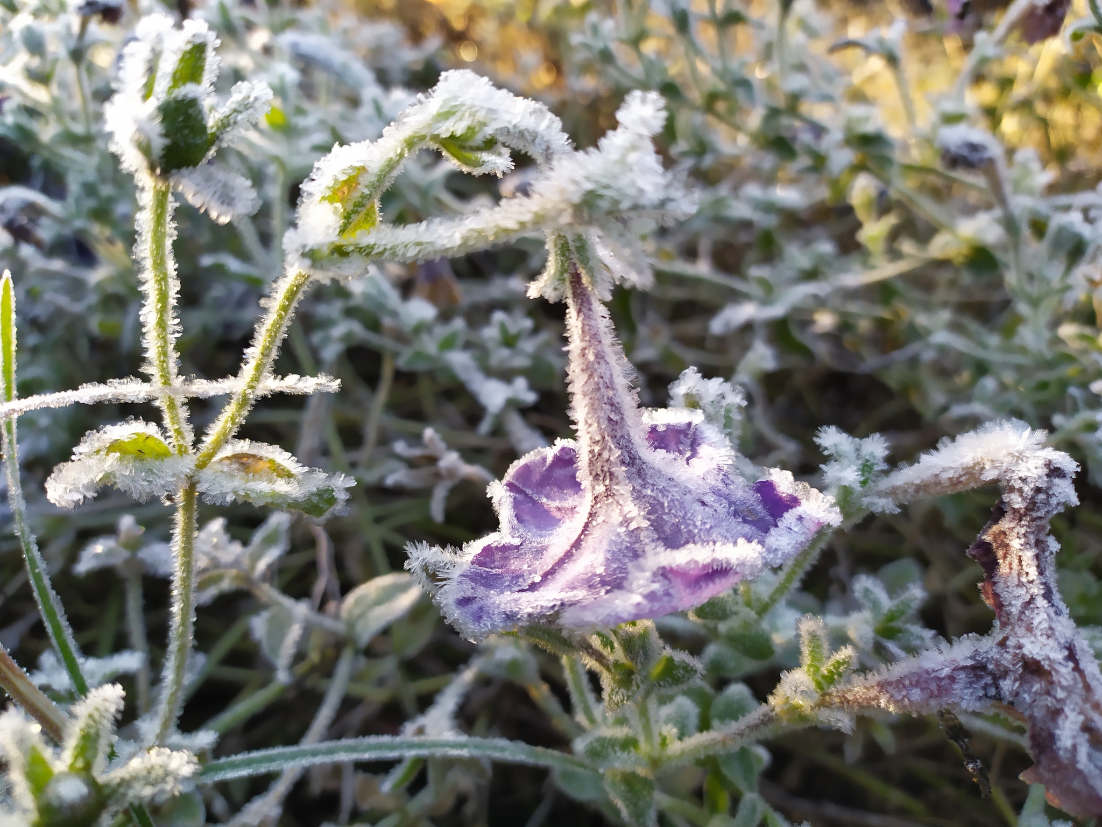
<question>Estimate the camera's range to the frost-covered leaf located at 271,481.</question>
<answer>12.3 cm</answer>
<question>Depth estimate for the hairy stem located at 162,302, please.</question>
<answer>11.8 cm</answer>
<question>What is the true 3D distance from the thin plant stalk located at 179,612 to the hairy stem located at 162,302?</question>
<answer>3.6 cm</answer>
<question>When you look at this photo, can you tell me which of the two, the thin plant stalk located at 179,612 or the surface at 132,130, is positioned farther away from the camera that took it?</question>
<answer>the thin plant stalk located at 179,612</answer>
